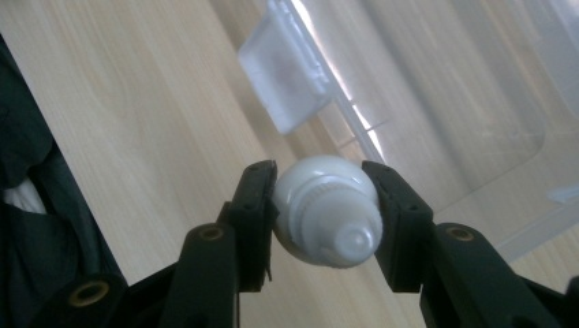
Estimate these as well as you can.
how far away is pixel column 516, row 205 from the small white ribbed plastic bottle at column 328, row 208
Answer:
27 centimetres
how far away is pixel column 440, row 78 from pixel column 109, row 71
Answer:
30 centimetres
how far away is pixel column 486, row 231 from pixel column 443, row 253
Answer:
25 centimetres
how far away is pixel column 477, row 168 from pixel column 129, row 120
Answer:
31 centimetres
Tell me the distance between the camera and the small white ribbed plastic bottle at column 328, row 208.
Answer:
7 centimetres
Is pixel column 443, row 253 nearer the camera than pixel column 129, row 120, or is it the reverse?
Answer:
pixel column 443, row 253
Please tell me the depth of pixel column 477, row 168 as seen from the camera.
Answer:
27 centimetres
